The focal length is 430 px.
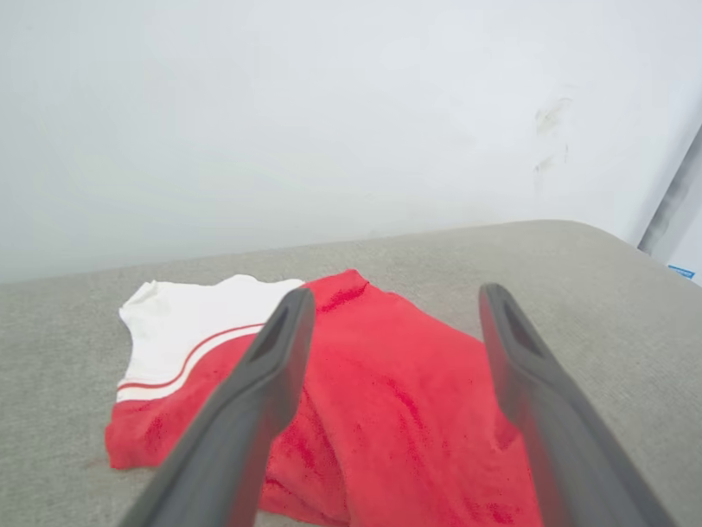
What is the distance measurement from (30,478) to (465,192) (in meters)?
0.656

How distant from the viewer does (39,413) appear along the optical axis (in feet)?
0.851

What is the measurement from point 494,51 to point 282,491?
636mm

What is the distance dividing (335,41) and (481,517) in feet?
1.724

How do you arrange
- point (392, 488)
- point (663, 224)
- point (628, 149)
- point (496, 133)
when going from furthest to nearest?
point (663, 224) > point (628, 149) > point (496, 133) > point (392, 488)

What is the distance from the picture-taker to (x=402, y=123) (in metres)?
0.613

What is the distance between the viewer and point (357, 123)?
58.8cm

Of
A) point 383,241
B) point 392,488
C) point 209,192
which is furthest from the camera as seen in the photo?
point 209,192

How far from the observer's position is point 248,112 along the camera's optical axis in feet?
1.741

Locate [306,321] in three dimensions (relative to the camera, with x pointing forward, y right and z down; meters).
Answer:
(0.100, -0.010, 0.013)

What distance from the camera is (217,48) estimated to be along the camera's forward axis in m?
0.485

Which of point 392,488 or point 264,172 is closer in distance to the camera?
point 392,488

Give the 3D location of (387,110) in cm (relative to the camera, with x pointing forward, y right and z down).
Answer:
(59.4, 5.1, -21.3)

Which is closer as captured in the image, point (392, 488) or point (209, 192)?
point (392, 488)

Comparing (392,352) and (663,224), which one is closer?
(392,352)

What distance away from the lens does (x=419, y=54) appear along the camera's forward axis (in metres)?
0.572

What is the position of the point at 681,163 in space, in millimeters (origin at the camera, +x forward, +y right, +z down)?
(962, 838, -259)

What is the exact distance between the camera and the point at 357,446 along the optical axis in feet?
0.590

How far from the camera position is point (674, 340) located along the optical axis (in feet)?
1.198

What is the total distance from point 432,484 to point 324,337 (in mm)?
104

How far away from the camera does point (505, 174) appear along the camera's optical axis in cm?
74.1

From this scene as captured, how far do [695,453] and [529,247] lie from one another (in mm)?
289

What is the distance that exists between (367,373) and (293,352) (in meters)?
0.139
